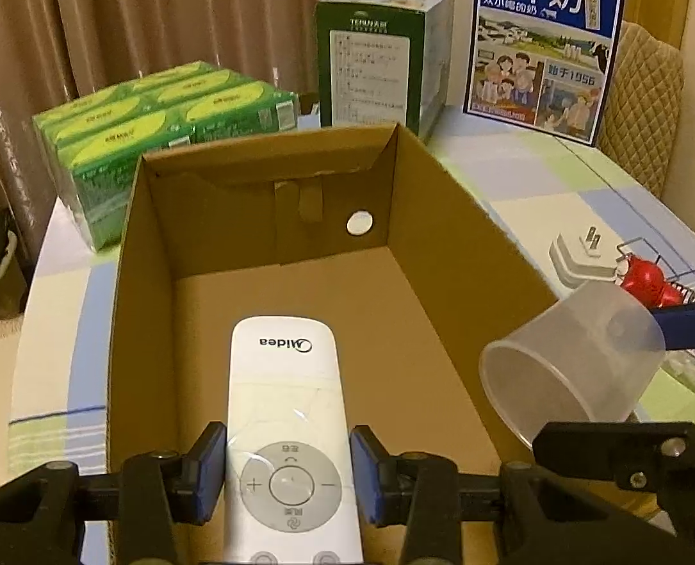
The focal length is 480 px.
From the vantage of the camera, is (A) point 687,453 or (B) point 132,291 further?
(B) point 132,291

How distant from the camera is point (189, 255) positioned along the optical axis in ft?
1.322

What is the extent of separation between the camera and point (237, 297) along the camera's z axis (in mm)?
401

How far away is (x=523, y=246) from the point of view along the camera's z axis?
0.479 metres

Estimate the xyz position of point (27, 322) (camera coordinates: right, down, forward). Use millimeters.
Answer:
(-293, 33, 369)

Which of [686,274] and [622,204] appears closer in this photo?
[686,274]

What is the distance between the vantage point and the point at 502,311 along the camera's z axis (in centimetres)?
27.8

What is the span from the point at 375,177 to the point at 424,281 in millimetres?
97

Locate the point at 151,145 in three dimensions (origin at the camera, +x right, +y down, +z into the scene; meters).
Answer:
(-0.186, -0.136, 0.423)

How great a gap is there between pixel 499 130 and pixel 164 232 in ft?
1.782

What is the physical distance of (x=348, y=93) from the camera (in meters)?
0.544

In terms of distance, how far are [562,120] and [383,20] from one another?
368mm

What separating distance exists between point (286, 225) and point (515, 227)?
0.256m

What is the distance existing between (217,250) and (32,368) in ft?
0.632

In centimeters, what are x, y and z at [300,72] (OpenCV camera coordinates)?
(-13.7, -67.4, 142.8)

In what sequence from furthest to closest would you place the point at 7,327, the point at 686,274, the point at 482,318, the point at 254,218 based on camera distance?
the point at 7,327 → the point at 686,274 → the point at 254,218 → the point at 482,318

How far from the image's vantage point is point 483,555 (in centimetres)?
23.9

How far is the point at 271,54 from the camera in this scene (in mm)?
1342

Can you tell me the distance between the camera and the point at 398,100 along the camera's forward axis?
20.82 inches

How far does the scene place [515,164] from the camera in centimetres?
61.5

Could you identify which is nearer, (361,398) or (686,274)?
(361,398)

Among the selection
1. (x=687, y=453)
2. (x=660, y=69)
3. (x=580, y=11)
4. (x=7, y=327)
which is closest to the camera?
(x=687, y=453)

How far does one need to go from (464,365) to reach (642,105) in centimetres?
82.7
